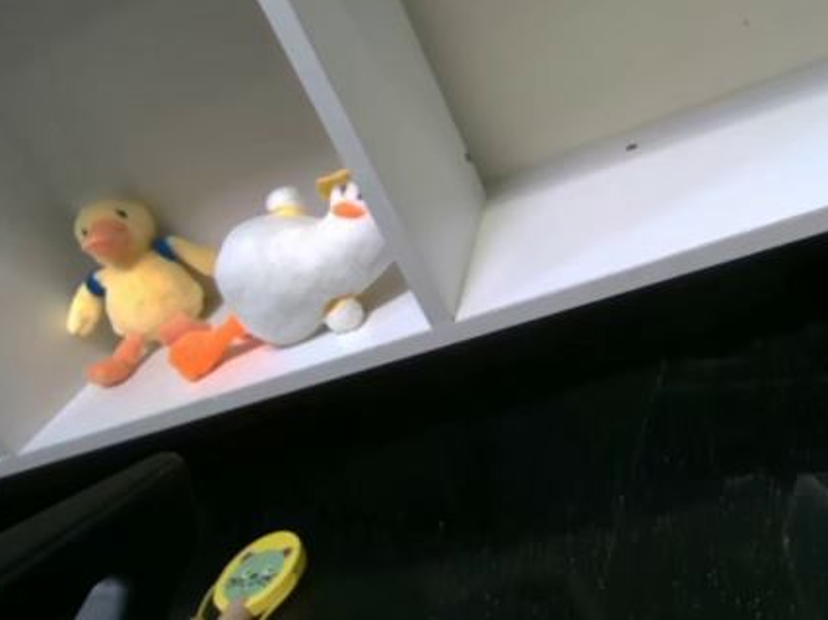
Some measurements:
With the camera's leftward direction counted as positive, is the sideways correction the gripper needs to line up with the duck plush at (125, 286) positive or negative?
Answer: Positive
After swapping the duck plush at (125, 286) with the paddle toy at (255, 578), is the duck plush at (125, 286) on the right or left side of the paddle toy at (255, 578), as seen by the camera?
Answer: Right
